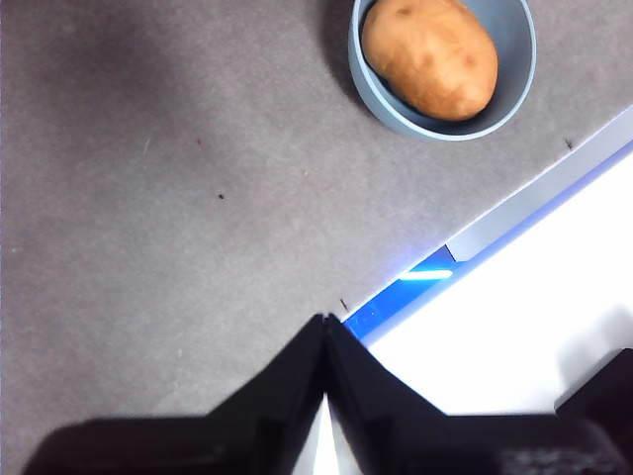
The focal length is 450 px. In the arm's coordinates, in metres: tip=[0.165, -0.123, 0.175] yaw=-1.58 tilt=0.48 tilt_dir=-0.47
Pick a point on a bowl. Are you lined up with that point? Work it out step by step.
Bowl: pixel (506, 19)
Spot straight below the gripper: (265, 300)
Error right in the image ≈ 0.149 m
Error up in the image ≈ 0.180 m
Image right, in the arm's axes = (cos(yaw), sin(yaw)) = (cos(-1.58), sin(-1.58)) = (-0.009, -1.000)
Image up, in the arm's axes = (-sin(yaw), cos(yaw)) = (1.000, -0.009)
Move = error right × image right + error up × image up = 0.149 × (-0.009, -1.000) + 0.180 × (1.000, -0.009) = (0.179, -0.151) m
Target = tip + move = (0.165, -0.123) + (0.179, -0.151) = (0.344, -0.274) m
Distance to move = √(0.179² + (-0.151)²) = 0.234 m
Lined up (within 0.02 m)? 0.234 ≥ 0.02, so no
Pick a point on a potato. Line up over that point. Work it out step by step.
Potato: pixel (429, 47)
Spot straight below the gripper: (265, 300)
Error right in the image ≈ 0.091 m
Error up in the image ≈ 0.151 m
Image right, in the arm's axes = (cos(yaw), sin(yaw)) = (cos(-1.58), sin(-1.58)) = (-0.009, -1.000)
Image up, in the arm's axes = (-sin(yaw), cos(yaw)) = (1.000, -0.009)
Move = error right × image right + error up × image up = 0.091 × (-0.009, -1.000) + 0.151 × (1.000, -0.009) = (0.150, -0.092) m
Target = tip + move = (0.165, -0.123) + (0.150, -0.092) = (0.315, -0.215) m
Distance to move = √(0.150² + (-0.092)²) = 0.176 m
Lined up already (within 0.02 m)? 0.176 ≥ 0.02, so no
